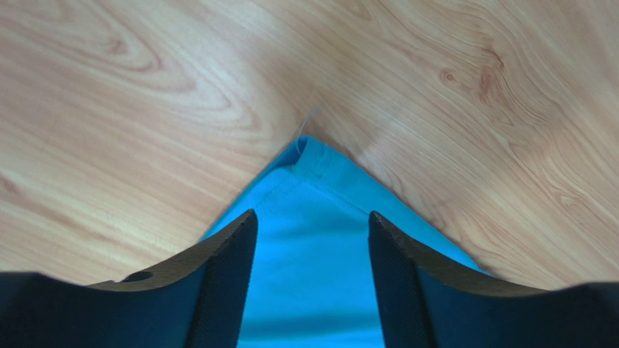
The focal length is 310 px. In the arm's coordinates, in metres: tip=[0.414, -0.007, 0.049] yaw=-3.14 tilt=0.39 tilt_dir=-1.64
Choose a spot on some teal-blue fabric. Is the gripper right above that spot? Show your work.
Teal-blue fabric: at (312, 196)
Going straight down, the gripper lands at: (311, 186)
Error right in the image ≈ 0.001 m
Error up in the image ≈ -0.007 m
Image right, in the arm's axes = (cos(yaw), sin(yaw)) = (cos(-3.14), sin(-3.14)) = (-1.000, -0.002)
Image up, in the arm's axes = (-sin(yaw), cos(yaw)) = (0.002, -1.000)
Move = error right × image right + error up × image up = 0.001 × (-1.000, -0.002) + (-0.007) × (0.002, -1.000) = (-0.001, 0.007) m
Goal = tip + move = (0.414, -0.007) + (-0.001, 0.007) = (0.413, 0.000) m
Distance to move = √((-0.001)² + 0.007²) = 0.007 m
Lined up (within 0.02 m)? 0.007 < 0.02, so yes
